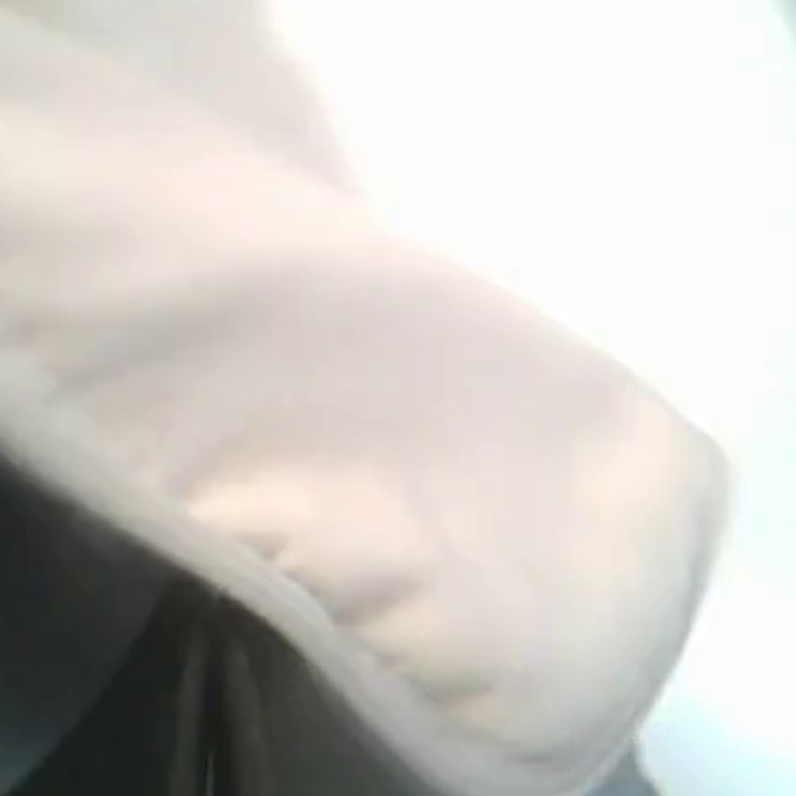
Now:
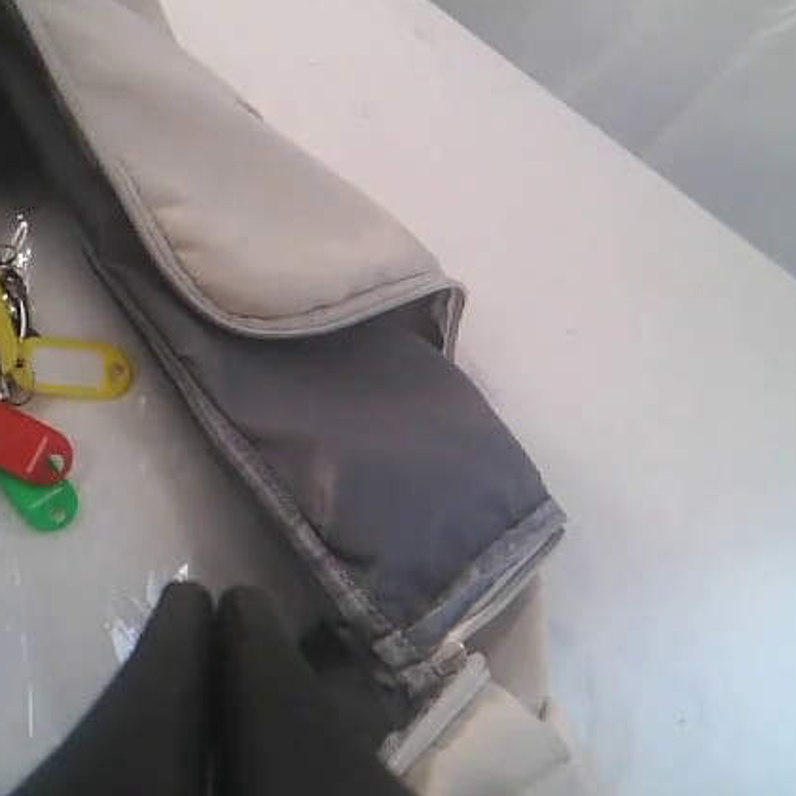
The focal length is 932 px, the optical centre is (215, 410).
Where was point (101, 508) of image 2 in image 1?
out of view
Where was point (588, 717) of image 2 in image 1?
out of view
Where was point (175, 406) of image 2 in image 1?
out of view
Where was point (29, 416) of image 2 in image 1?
out of view
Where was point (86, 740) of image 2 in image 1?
on the gripper
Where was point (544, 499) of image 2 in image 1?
out of view
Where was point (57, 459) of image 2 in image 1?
out of view
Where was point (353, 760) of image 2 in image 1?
on the gripper
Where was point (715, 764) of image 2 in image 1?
out of view
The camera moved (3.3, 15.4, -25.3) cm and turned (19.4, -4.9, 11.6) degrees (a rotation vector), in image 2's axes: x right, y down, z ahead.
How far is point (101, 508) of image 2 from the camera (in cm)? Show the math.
In image 1: out of view, so can't triangulate
Depth ≈ 34.2 cm
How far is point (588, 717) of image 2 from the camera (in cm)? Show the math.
In image 1: out of view, so can't triangulate
Depth ≈ 44.5 cm
